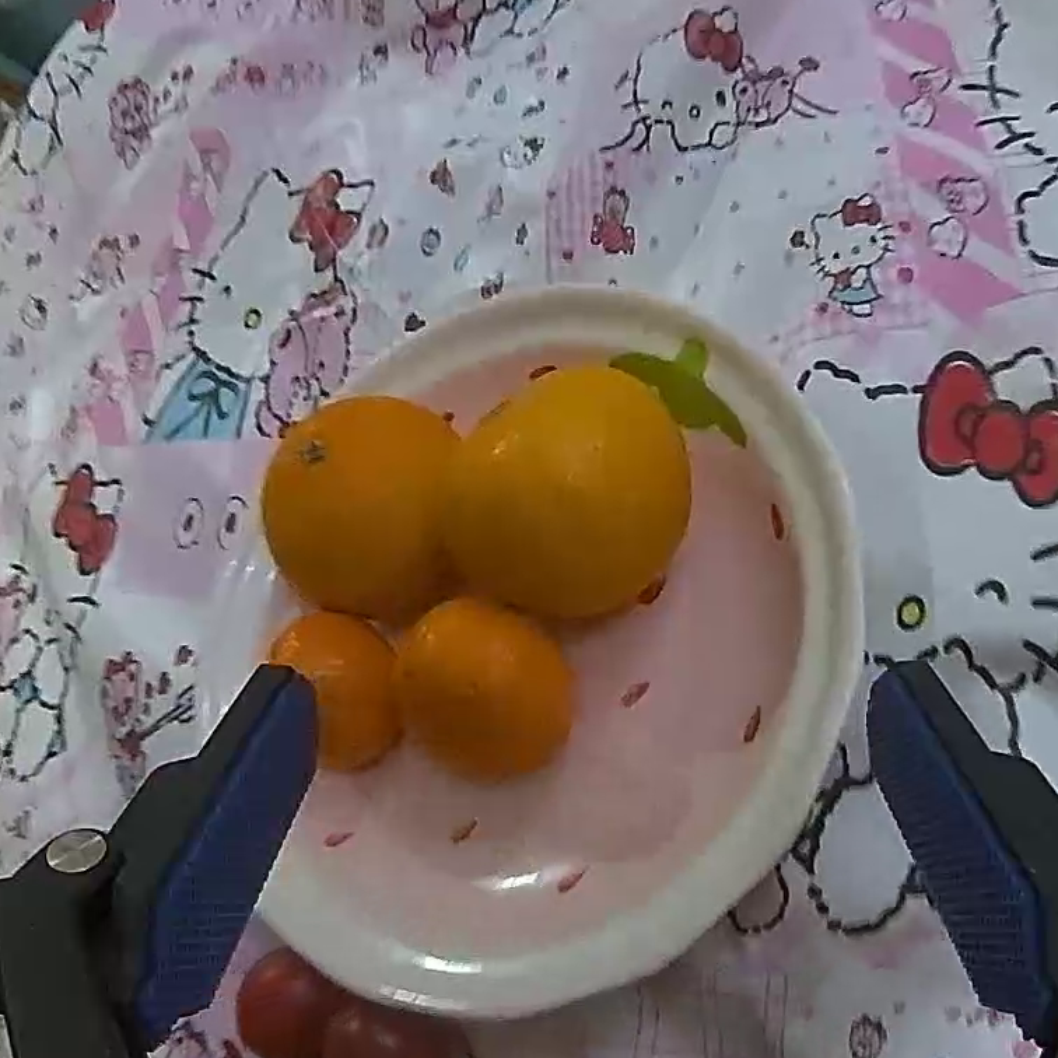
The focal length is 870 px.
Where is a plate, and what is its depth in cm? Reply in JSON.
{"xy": [824, 500], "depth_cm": 18.3}
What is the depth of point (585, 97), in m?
0.284
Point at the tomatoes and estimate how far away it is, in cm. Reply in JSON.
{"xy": [384, 1053], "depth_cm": 16.8}
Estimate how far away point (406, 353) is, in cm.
26.6
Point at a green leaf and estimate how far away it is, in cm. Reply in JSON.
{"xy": [692, 388], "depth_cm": 22.1}
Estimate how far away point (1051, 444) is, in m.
0.173
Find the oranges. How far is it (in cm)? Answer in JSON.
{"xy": [568, 493], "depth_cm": 19.0}
